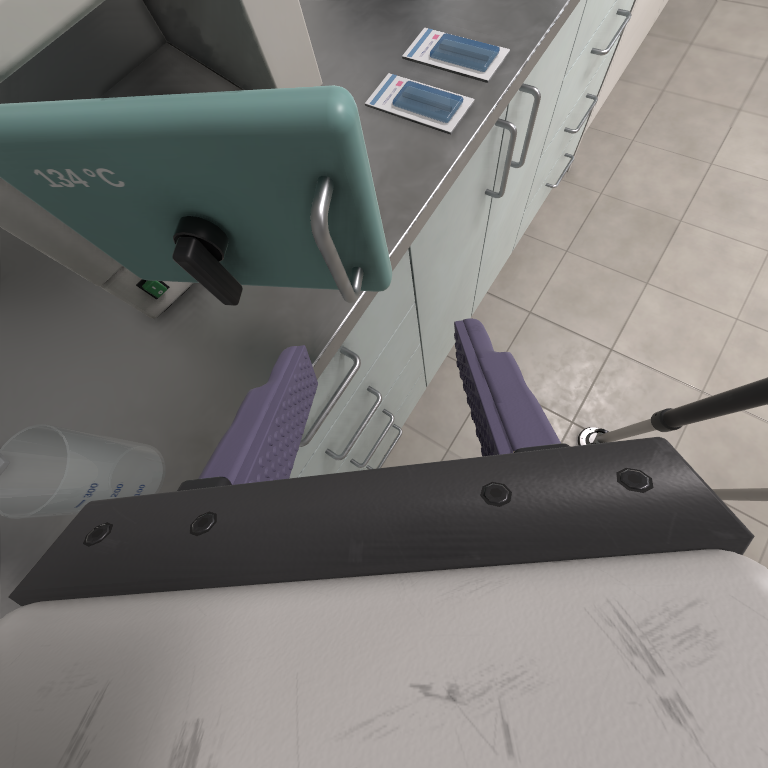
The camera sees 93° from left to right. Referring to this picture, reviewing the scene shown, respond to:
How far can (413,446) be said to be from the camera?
1277 millimetres

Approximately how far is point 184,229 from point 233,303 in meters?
0.07

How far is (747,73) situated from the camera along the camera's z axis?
151.9cm

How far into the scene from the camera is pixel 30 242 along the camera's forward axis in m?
0.32

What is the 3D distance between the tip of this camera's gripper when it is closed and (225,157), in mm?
160

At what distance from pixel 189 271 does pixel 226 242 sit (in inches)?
1.41

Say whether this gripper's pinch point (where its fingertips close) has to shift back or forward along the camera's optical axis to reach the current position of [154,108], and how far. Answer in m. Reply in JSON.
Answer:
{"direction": "forward", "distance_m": 0.047}

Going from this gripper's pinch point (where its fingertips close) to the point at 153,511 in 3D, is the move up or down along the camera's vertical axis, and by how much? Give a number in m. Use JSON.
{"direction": "down", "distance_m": 0.037}

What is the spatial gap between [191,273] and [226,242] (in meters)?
0.04

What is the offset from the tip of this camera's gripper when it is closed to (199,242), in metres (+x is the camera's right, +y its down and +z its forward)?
(-0.134, -0.091, 0.113)

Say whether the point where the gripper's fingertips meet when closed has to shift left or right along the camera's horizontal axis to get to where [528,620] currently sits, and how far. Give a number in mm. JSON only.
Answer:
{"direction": "right", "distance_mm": 17}

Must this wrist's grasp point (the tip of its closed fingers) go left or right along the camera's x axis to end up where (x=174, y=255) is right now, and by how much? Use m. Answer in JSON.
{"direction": "left", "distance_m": 0.148}

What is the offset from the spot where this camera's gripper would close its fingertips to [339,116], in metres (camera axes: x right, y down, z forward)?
(-0.022, -0.122, 0.030)

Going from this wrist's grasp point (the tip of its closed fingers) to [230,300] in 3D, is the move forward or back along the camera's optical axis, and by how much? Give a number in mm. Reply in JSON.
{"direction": "forward", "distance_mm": 159}

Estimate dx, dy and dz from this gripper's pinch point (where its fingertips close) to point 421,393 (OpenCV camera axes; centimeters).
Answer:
(12.4, 4.4, 104.7)

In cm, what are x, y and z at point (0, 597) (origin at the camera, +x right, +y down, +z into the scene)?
(-41.2, 22.9, 39.2)

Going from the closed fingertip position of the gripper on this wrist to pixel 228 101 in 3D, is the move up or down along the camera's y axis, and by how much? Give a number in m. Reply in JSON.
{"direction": "up", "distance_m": 0.136}

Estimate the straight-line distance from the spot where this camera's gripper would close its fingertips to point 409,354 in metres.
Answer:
0.68

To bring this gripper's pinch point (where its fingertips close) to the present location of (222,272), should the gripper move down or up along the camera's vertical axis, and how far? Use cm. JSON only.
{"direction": "up", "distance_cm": 7.7}

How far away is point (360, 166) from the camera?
211 mm
